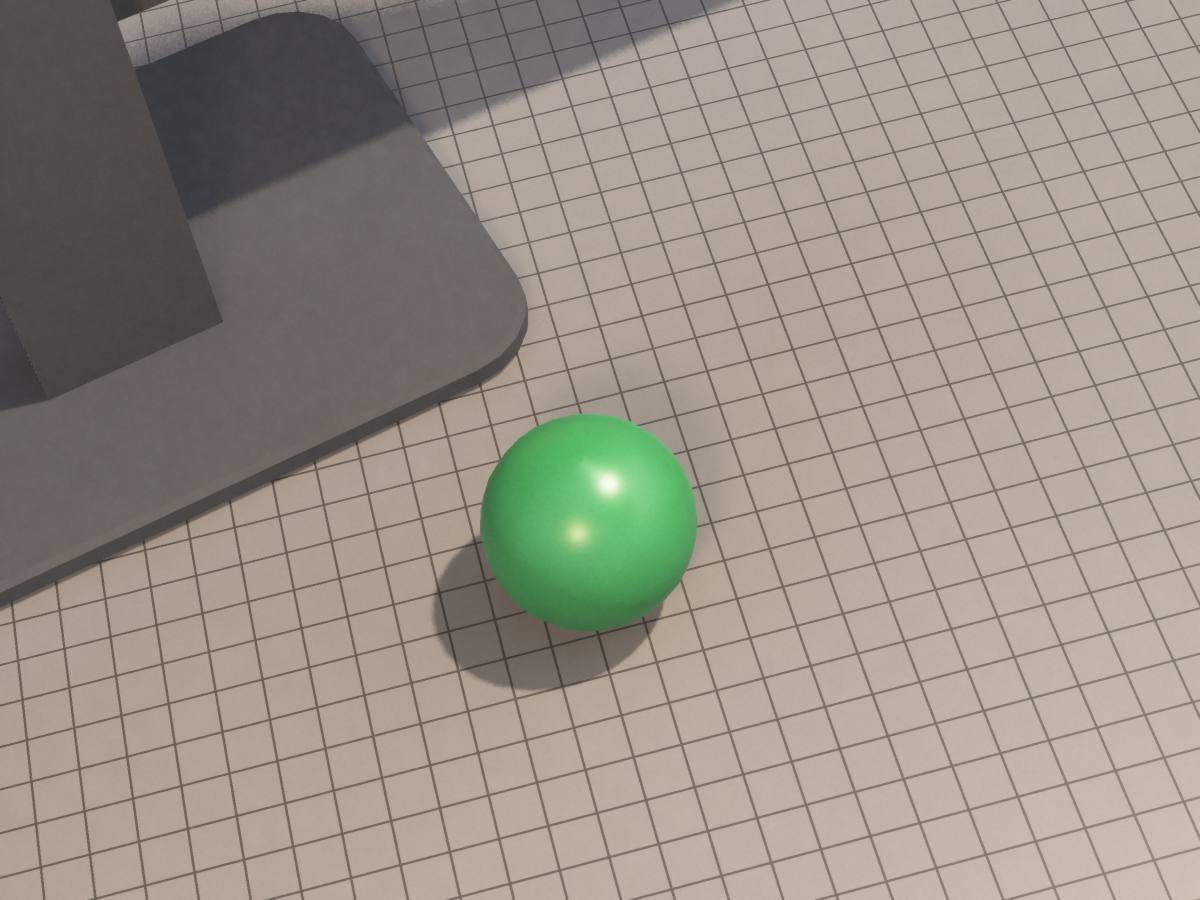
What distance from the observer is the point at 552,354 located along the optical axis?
0.68m

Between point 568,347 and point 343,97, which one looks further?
point 343,97

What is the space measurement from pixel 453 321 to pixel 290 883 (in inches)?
6.91

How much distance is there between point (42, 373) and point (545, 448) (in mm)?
164

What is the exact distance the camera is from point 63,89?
597 mm

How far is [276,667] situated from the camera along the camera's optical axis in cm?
62.7

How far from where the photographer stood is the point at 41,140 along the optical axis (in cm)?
60.5

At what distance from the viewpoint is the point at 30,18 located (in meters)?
0.58

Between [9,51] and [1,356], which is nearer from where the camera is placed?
[9,51]

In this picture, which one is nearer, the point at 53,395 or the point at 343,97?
the point at 53,395

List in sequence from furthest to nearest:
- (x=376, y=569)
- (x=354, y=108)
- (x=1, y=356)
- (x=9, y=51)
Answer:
(x=354, y=108) → (x=1, y=356) → (x=376, y=569) → (x=9, y=51)

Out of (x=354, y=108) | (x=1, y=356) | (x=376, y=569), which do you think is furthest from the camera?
(x=354, y=108)

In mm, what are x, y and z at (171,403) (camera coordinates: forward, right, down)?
(671, -123, -13)

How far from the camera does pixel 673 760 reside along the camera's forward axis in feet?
1.97

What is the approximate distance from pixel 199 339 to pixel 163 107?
9.8 centimetres

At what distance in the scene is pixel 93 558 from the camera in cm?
64.8

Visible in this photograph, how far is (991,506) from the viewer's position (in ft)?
2.09

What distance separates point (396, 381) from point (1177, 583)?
223 mm

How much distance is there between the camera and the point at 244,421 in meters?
0.66

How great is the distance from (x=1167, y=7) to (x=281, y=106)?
282mm

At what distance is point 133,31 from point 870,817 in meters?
0.38

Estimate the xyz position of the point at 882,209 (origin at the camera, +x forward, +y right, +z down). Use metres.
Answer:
(0.702, 0.085, -0.072)

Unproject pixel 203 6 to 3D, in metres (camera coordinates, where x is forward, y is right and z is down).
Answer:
(0.782, -0.133, -0.148)
